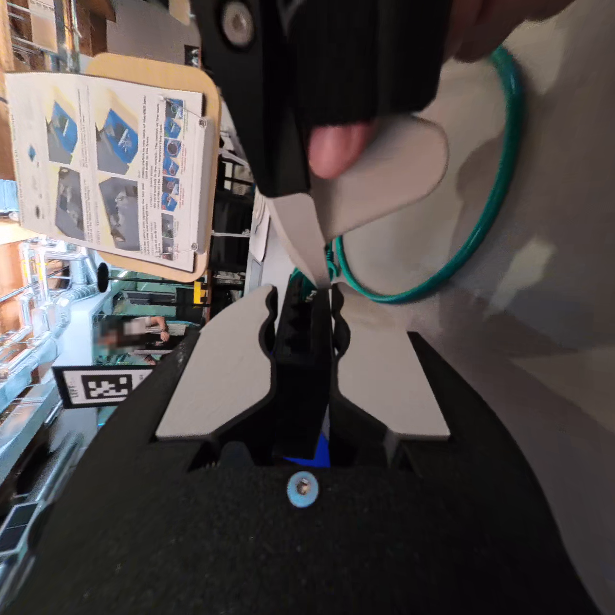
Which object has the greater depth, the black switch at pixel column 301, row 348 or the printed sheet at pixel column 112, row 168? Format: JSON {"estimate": "printed sheet"}
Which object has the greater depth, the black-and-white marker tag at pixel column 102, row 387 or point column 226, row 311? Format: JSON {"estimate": "black-and-white marker tag at pixel column 102, row 387"}
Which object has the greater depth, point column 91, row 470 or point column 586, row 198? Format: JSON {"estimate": "point column 586, row 198"}
